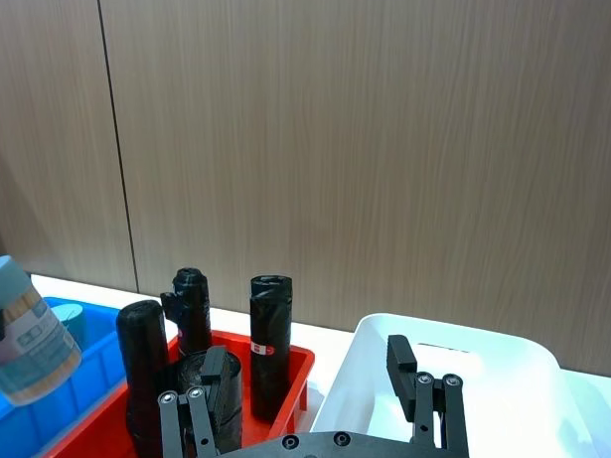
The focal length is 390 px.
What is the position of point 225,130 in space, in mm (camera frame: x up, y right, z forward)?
(150, -123, 594)

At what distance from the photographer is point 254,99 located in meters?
0.566

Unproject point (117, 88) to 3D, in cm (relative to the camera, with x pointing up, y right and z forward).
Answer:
(22.8, -30.5, 62.6)

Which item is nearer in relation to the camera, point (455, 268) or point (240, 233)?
point (455, 268)

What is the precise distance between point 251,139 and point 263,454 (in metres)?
0.520

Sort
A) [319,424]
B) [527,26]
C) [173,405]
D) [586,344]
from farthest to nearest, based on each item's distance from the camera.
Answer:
[586,344], [527,26], [319,424], [173,405]

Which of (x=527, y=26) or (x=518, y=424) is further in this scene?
(x=527, y=26)

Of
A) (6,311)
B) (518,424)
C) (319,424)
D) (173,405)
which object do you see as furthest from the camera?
(518,424)

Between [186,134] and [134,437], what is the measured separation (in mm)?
427

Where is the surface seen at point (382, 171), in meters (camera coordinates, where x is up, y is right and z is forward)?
(0.080, 0.107, 0.542)

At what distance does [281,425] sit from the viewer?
1.164 feet

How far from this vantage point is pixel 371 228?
0.570 m

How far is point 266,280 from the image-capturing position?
0.433 metres

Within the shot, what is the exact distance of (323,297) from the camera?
24.67 inches

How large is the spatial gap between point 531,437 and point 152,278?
0.617 m

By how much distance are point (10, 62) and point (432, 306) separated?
0.813m

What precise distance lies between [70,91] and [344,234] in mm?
521

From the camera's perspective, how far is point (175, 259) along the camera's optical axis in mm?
691

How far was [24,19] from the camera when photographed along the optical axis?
634 mm

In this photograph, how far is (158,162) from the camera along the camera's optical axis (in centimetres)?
64.4

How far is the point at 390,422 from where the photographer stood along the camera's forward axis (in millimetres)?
448

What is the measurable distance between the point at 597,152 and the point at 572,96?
0.072 metres

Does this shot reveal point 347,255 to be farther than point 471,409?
Yes
